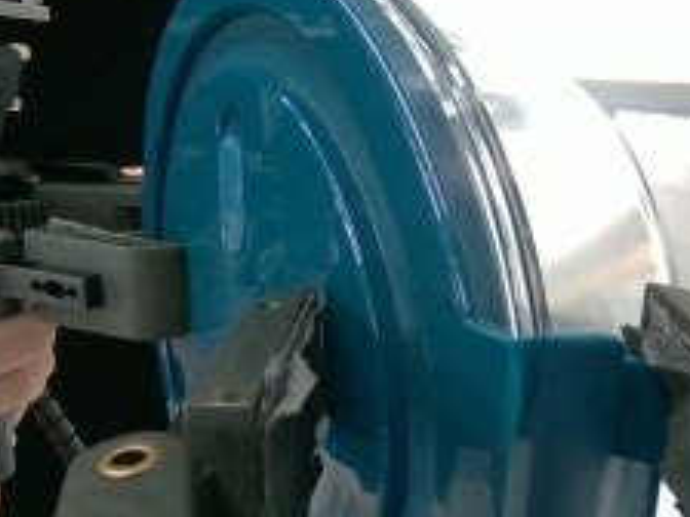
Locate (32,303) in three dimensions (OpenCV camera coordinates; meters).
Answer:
(-0.079, 0.012, 0.182)

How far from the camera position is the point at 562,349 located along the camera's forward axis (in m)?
0.07

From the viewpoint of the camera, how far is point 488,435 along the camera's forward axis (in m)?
0.07

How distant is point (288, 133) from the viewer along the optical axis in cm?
11.0

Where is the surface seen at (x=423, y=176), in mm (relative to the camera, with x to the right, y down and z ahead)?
(10, -10, 80)

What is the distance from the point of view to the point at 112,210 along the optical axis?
23.6 cm

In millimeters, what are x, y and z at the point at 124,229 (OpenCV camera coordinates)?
(-73, -9, 236)

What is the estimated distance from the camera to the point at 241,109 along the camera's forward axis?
0.13 metres

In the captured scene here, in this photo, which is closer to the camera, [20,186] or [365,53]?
[365,53]

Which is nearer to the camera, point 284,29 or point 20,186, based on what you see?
point 284,29

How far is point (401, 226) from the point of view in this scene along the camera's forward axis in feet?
0.28

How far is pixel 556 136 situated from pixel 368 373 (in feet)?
0.16

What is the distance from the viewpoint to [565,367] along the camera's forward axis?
0.07m

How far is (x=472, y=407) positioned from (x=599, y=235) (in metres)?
0.04

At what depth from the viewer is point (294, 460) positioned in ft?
0.25

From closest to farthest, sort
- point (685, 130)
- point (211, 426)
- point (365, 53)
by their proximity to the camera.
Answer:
point (211, 426) < point (365, 53) < point (685, 130)

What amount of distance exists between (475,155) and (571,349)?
0.03 meters

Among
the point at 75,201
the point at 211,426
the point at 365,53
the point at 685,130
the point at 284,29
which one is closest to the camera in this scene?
the point at 211,426

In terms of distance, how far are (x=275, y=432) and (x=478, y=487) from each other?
0.079 ft

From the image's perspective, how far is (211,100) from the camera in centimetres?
15.2

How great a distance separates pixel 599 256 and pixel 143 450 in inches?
2.65

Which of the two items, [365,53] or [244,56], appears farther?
[244,56]

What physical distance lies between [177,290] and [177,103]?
4.8 cm
